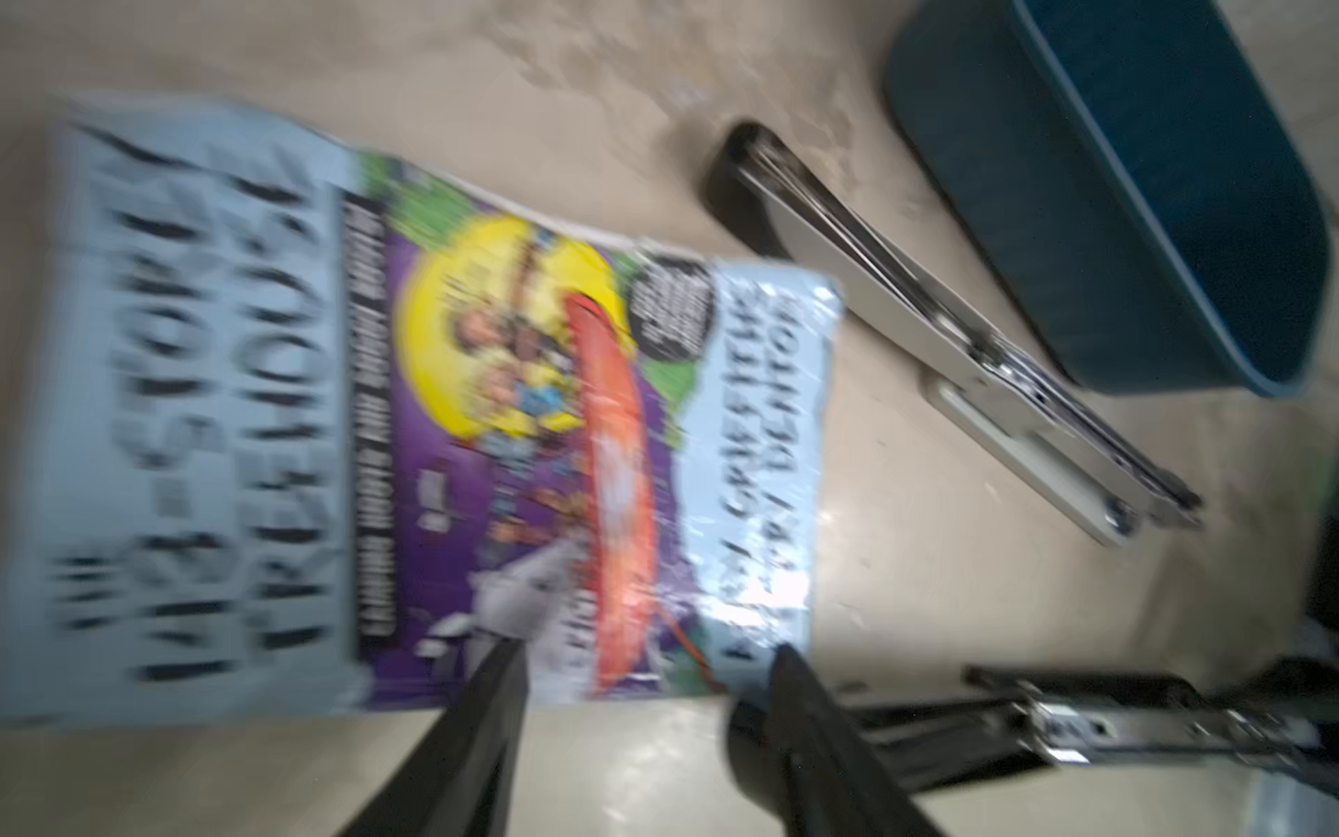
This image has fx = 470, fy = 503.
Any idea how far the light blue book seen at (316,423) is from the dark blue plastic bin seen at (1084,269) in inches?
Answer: 11.9 inches
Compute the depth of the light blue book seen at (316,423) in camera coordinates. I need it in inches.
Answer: 4.5 inches
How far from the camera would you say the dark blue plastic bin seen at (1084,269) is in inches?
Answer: 8.4 inches
